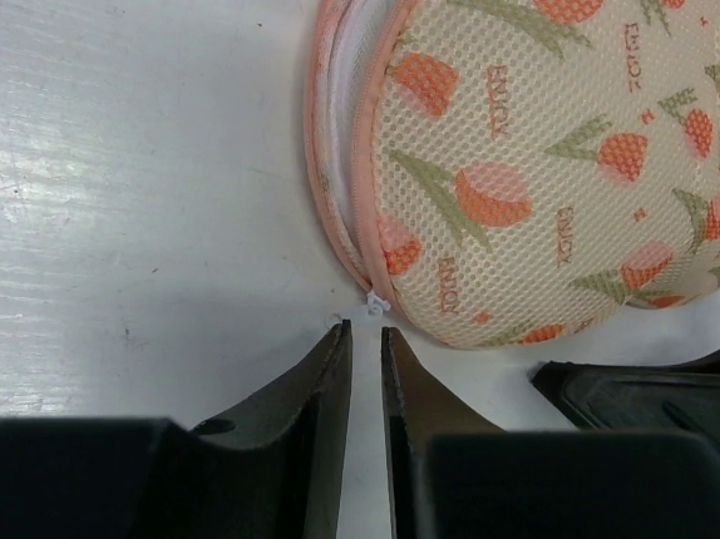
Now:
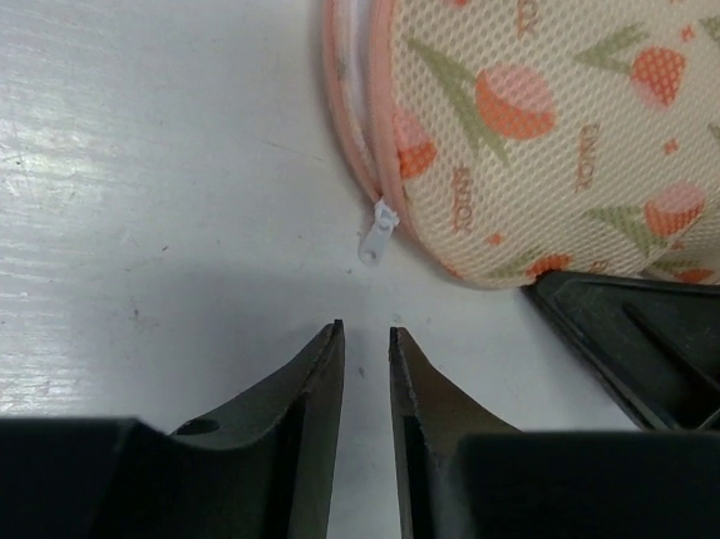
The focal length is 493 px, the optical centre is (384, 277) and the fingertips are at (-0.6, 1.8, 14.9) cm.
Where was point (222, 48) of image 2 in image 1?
[210, 82]
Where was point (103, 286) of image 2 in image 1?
[95, 307]
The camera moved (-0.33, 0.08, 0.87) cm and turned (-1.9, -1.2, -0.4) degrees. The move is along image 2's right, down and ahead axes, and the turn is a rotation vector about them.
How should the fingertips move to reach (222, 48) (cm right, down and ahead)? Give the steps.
Match in image 1: (210, 82)
Lens distortion: small
Without the rotation = (210, 82) rotated by (1.9, 1.2, 0.4) degrees = (221, 63)
Shift in y = 63 − 48 = 15 px
Pixels from centre = 63 − 277 = -214 px
Depth = (focal length × move down − pixels from centre × move ahead) / shift = (493 × 0.08 − (-214) × 0.87) / 15 = (39.44 − (-186.18)) / 15 = 225.62 / 15 = 15.0 cm
Right of the camera ≈ -5.0 cm
Down from the camera ≈ -7.1 cm
Offset = (right, down, depth) − fingertips = (-5.0, -7.1, 15.0) − (-0.6, 1.8, 14.9) = (-4.4, -8.9, 0.1) cm
Would the fingertips close on that exact spot? no
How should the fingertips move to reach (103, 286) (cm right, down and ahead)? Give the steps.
Match in image 1: (95, 307)
Lens distortion: small
Without the rotation = (95, 307) rotated by (1.9, 1.2, 0.4) degrees = (109, 288)
Shift in x = 109 − 103 = 6 px, too small to triangulate
Depth by eye ≈ 13.9 cm
Right of the camera = (x − centre x) × depth / focal length = (103 − 384) × 13.9 / 493 = -7.9 cm
Down from the camera = (y − centre y) × depth / focal length = (286 − 277) × 13.9 / 493 = 0.3 cm
Offset = (right, down, depth) − fingertips = (-7.9, 0.3, 13.9) − (-0.6, 1.8, 14.9) = (-7.3, -1.5, -1.0) cm
Would the fingertips close on that exact spot? no
